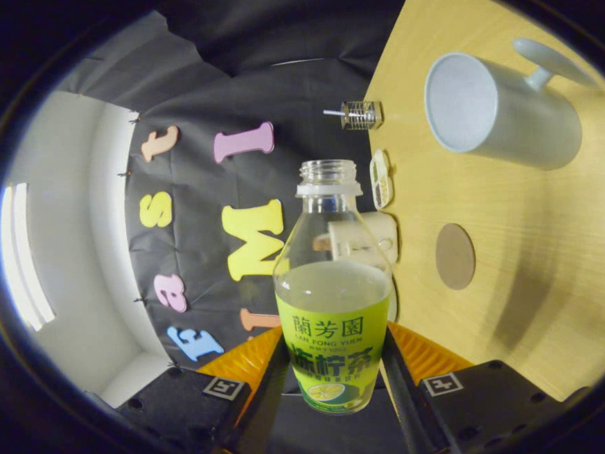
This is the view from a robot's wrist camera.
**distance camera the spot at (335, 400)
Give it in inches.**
Its depth is about 3.8 inches.

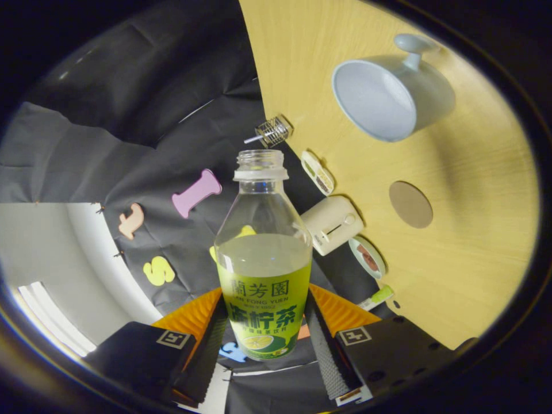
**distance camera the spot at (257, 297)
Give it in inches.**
Its depth is about 3.6 inches.

